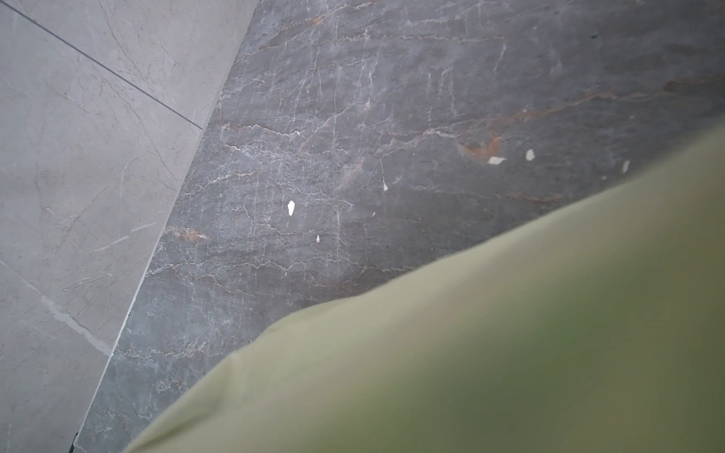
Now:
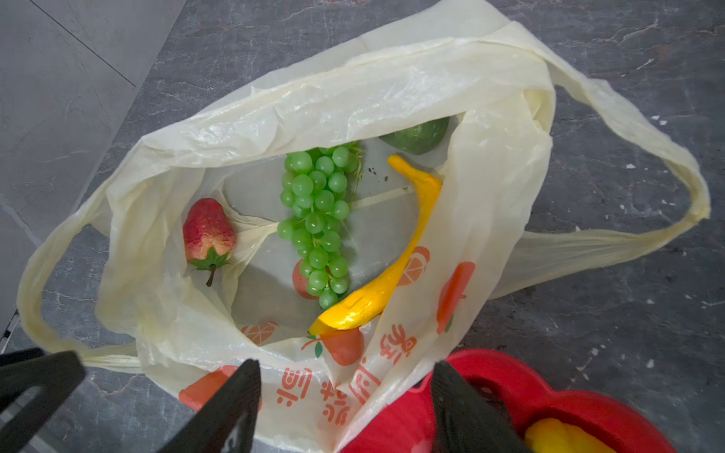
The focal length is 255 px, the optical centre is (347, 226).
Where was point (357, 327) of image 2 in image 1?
out of view
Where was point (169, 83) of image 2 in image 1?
[236, 129]
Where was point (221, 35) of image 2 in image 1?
[311, 34]
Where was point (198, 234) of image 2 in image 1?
out of view
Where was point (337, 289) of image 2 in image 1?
out of view
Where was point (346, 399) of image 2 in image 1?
out of view
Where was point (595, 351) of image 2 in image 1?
out of view
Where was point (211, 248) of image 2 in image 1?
out of view
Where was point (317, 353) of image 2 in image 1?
out of view
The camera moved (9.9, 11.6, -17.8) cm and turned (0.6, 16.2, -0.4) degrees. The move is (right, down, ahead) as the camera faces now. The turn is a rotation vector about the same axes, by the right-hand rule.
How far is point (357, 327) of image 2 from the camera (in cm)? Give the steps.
In image 1: out of view, so can't triangulate
Depth ≈ 23.7 cm
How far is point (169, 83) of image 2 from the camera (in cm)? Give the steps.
In image 1: (236, 129)
Lens distortion: small, but non-square pixels can throw off triangulation
Depth ≈ 37.9 cm
